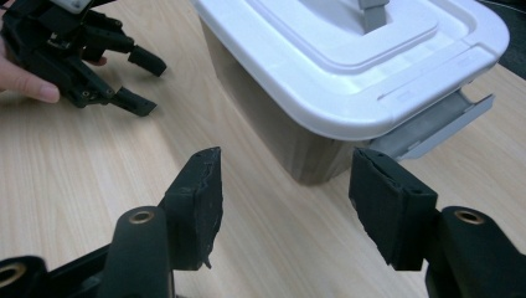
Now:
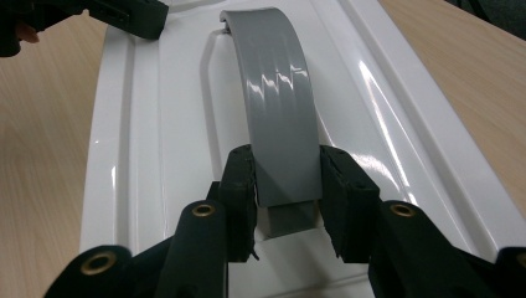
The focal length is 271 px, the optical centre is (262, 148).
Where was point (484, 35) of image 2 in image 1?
[494, 73]
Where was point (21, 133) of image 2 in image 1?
[46, 108]
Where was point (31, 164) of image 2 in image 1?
[56, 140]
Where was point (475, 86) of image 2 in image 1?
[488, 116]
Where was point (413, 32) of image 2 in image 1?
hidden
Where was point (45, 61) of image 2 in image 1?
hidden
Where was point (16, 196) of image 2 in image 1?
[38, 170]
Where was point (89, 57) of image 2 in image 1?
hidden
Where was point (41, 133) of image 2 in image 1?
[68, 111]
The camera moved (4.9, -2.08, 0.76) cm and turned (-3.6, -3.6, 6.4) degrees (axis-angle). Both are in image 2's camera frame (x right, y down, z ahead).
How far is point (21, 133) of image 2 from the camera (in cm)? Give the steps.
Match in image 1: (46, 108)
Lens distortion: small
Without the rotation = (46, 108) rotated by (3.6, 3.6, -6.4) degrees = (67, 115)
Disparity in x = 67 - 21 = 46 px
Pixels from centre = 67 - 262 = -195 px
Depth = (focal length * move right - pixels from centre * move ahead) / disparity = (271 * 4.9 - (-195) * 0.76) / 46 = (1327.9 - (-148.2)) / 46 = 1476.1 / 46 = 32.1 cm
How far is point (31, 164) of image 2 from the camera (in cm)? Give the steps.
Match in image 1: (56, 140)
Lens distortion: small
Without the rotation = (56, 140) rotated by (3.6, 3.6, -6.4) degrees = (81, 145)
Disparity in x = 81 - 31 = 50 px
Pixels from centre = 81 - 262 = -181 px
Depth = (focal length * move right - pixels from centre * move ahead) / disparity = (271 * 4.9 - (-181) * 0.76) / 50 = (1327.9 - (-137.56)) / 50 = 1465.46 / 50 = 29.3 cm
